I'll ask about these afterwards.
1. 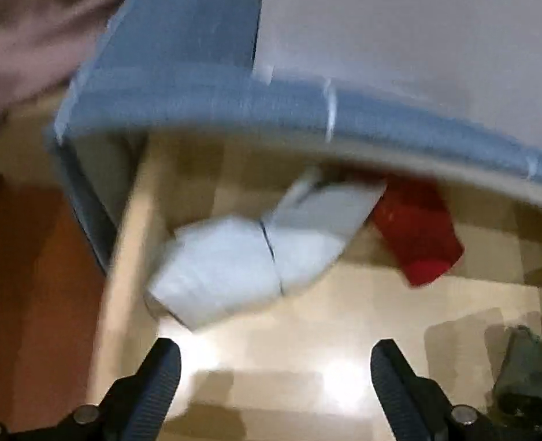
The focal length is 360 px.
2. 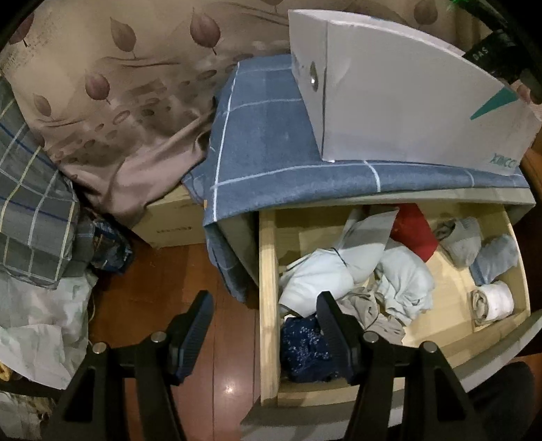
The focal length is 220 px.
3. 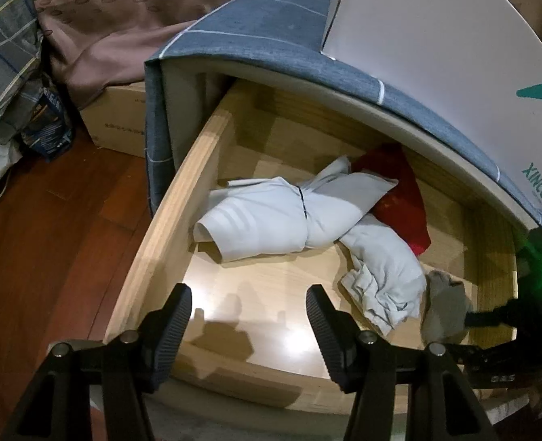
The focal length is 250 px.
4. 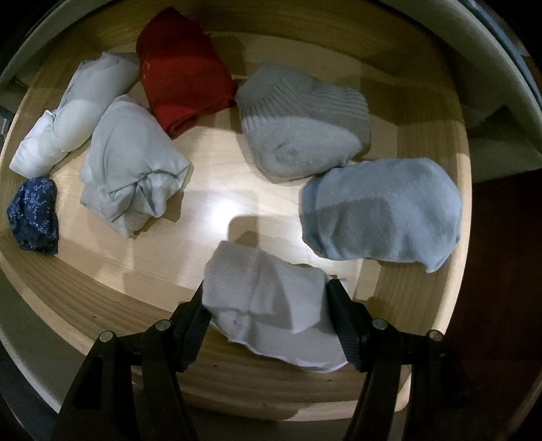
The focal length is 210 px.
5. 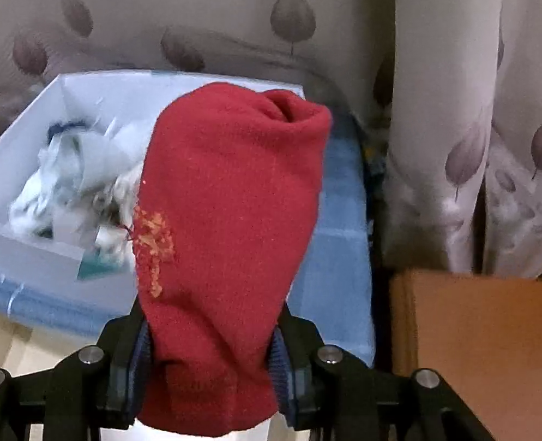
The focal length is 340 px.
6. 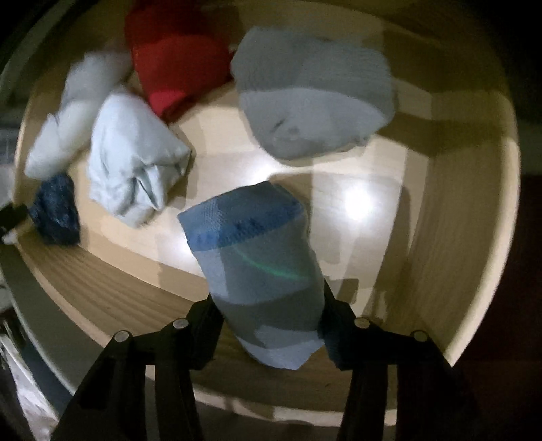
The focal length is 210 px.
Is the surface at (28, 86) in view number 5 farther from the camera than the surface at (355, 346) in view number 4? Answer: yes
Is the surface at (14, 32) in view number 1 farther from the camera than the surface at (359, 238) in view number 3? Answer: yes
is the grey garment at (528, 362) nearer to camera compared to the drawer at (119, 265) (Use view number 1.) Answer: no
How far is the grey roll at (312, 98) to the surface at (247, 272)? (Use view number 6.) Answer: 8.8 cm
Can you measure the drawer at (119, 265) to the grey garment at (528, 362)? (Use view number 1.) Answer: 33.7 cm
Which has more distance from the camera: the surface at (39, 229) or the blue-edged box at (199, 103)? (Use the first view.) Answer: the surface at (39, 229)
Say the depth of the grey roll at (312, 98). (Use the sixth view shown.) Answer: 8.8 cm
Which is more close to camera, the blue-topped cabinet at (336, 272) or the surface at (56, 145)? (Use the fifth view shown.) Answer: the surface at (56, 145)
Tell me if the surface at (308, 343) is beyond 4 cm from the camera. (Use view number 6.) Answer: yes
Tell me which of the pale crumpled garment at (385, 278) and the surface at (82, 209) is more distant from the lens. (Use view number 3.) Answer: the surface at (82, 209)
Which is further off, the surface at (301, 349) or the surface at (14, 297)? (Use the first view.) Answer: the surface at (14, 297)
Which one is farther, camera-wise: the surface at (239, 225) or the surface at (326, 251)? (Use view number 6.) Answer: the surface at (326, 251)
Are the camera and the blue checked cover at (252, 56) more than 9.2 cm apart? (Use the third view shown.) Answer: yes
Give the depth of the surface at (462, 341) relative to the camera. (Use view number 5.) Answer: 27.2 cm
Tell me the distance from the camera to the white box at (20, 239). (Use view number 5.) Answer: 19.9 cm
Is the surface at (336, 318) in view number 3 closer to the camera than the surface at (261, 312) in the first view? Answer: yes
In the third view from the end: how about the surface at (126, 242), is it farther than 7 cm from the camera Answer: yes
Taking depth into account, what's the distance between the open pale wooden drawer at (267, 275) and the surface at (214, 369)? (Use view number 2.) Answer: 49.0 cm
